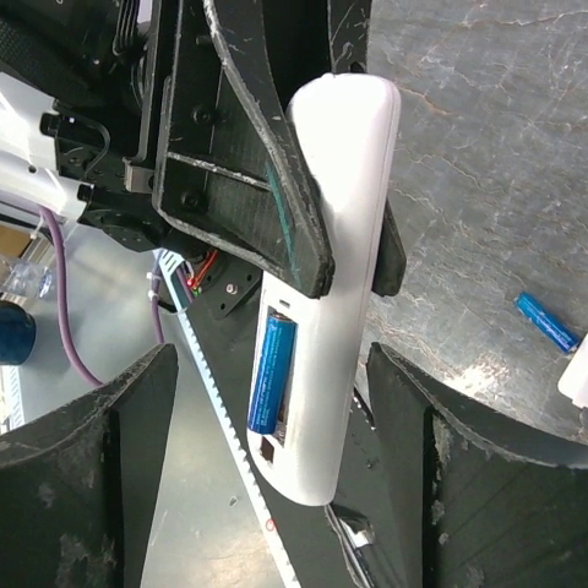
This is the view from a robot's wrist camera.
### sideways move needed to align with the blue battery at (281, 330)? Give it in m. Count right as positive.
0.004

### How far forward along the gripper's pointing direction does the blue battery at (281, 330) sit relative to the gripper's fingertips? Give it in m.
0.011

